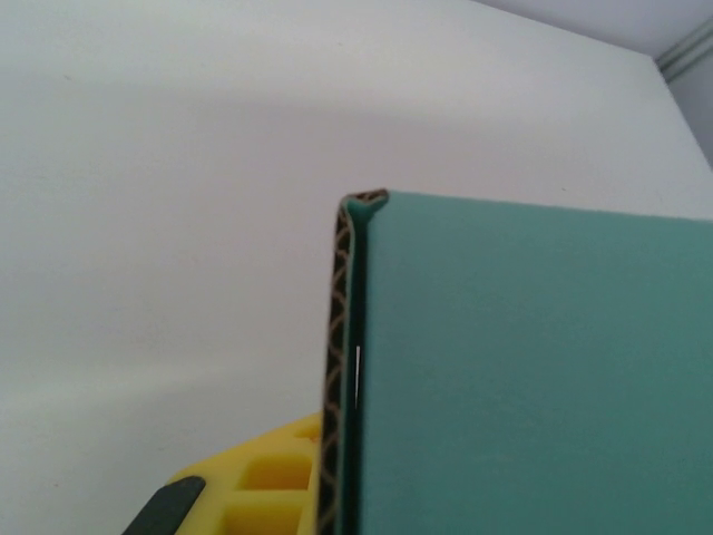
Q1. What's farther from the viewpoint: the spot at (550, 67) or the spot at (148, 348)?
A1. The spot at (550, 67)

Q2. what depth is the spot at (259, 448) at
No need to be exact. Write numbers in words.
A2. Seven centimetres

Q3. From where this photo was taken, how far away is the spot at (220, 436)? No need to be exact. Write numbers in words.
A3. Twenty centimetres

